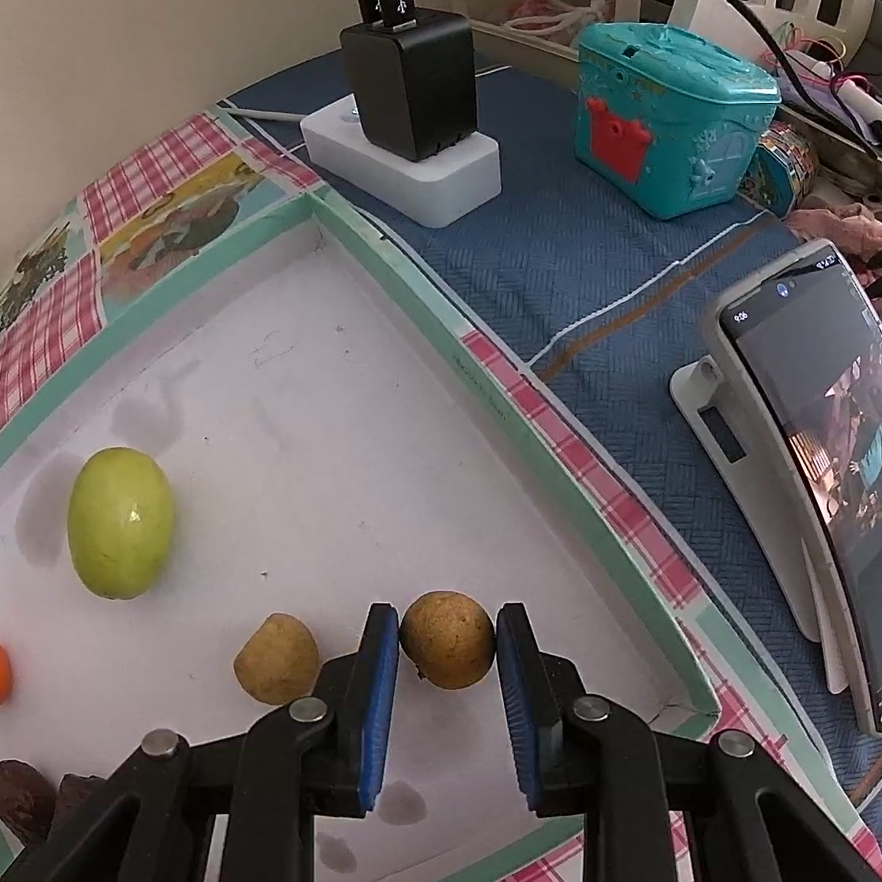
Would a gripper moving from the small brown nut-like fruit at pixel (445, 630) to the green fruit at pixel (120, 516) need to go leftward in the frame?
Yes.
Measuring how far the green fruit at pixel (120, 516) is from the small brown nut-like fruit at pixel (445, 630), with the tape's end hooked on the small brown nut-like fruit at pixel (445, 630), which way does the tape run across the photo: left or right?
Left.
